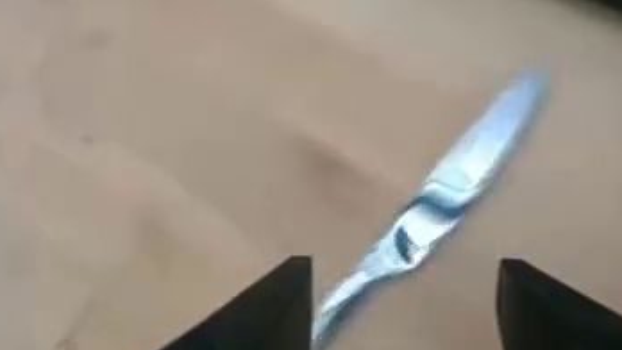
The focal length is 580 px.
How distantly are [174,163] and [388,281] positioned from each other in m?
0.113

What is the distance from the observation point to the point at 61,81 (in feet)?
0.989

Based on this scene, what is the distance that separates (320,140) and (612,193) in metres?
0.122

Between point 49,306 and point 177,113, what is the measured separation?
10.6cm

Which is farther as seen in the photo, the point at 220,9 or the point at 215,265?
the point at 220,9

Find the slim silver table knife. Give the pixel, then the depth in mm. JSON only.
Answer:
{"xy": [426, 216], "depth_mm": 235}

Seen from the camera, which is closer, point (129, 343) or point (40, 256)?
point (129, 343)

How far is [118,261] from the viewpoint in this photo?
0.268m

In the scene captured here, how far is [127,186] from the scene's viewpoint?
27.6 cm

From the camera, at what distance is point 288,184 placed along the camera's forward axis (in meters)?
0.255

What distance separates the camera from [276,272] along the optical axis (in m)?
0.097

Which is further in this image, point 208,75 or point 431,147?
point 208,75

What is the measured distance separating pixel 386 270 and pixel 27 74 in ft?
0.697

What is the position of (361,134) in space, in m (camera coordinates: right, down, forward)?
(0.023, -0.018, 0.252)

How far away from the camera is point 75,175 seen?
0.285 m

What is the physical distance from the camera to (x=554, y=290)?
8.7 centimetres

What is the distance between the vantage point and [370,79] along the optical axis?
25.7 cm

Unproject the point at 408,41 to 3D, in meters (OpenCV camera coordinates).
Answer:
(0.044, -0.060, 0.256)
